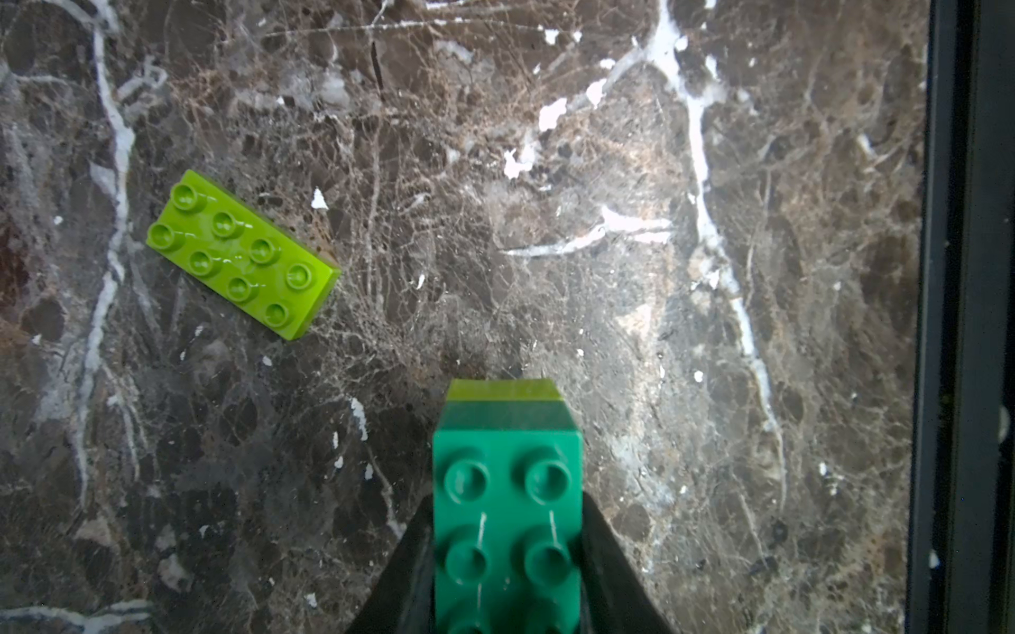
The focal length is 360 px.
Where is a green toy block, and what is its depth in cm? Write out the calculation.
Pixel: (209, 234)
Edge pixels: (216, 292), (265, 220)
Size in the image = √((265 - 216)² + (292 - 220)²) = 87 px
Actual size ≈ 3.2 cm
Depth = focal length · actual size / size in the image = 360 · 3.2 / 87 = 13.2 cm
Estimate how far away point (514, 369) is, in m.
0.152
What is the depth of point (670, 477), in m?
0.159
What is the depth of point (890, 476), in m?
0.163
